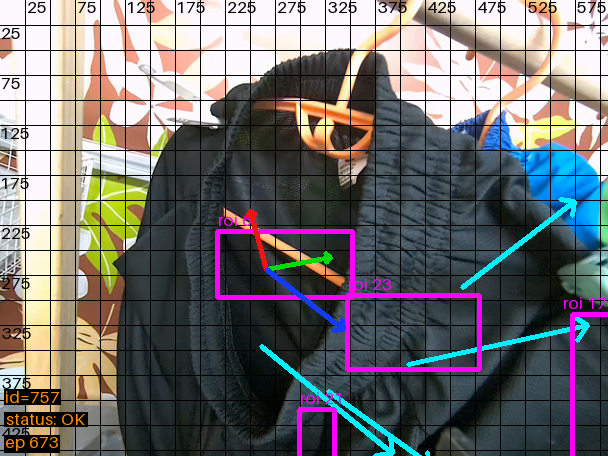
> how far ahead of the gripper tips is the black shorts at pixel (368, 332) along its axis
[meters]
0.078 m
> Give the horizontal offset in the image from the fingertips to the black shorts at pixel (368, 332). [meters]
0.049 m right
